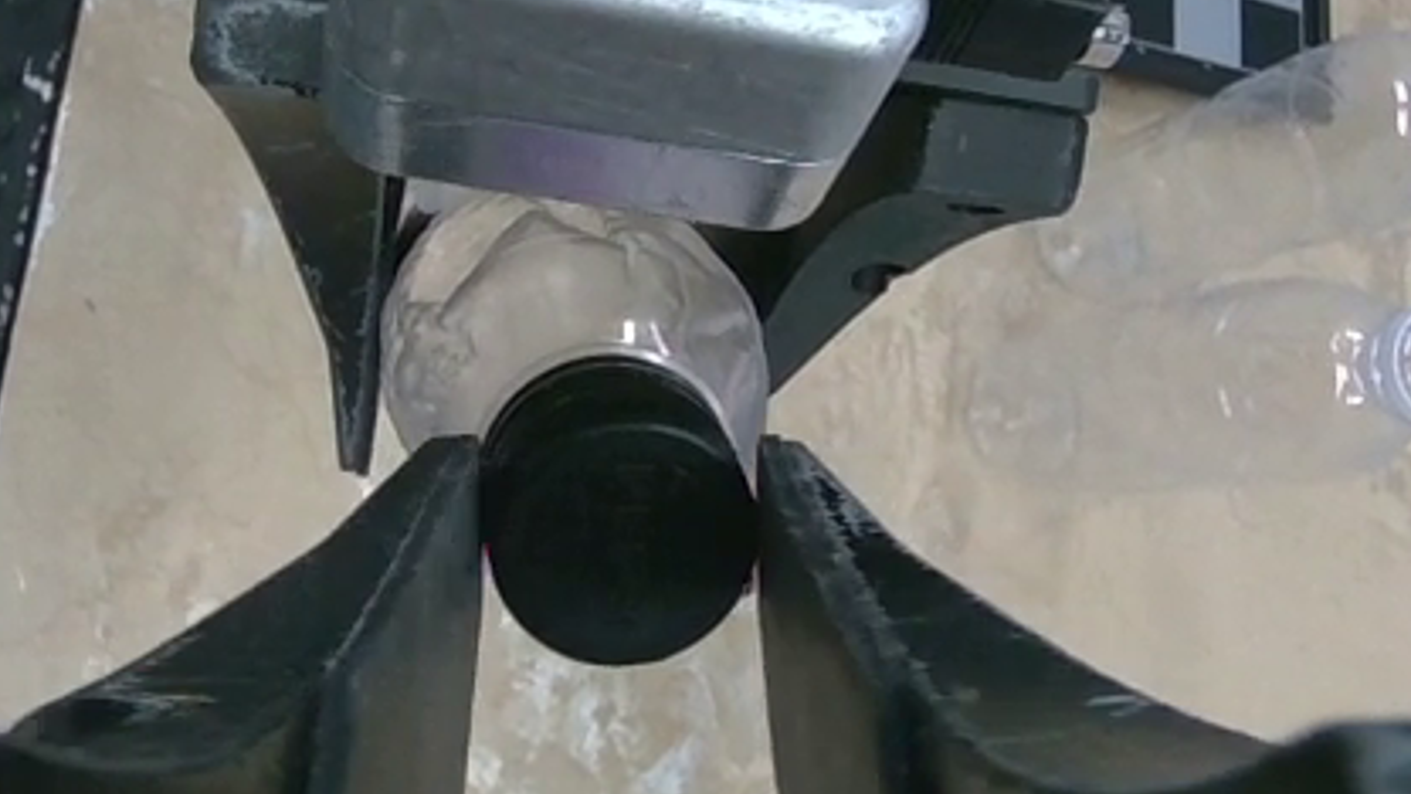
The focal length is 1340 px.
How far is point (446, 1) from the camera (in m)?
0.09
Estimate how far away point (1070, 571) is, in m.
0.53
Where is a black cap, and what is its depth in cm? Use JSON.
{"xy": [619, 507], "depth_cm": 14.3}
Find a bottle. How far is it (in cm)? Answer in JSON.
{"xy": [1358, 134], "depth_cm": 40.8}
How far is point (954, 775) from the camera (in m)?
0.06
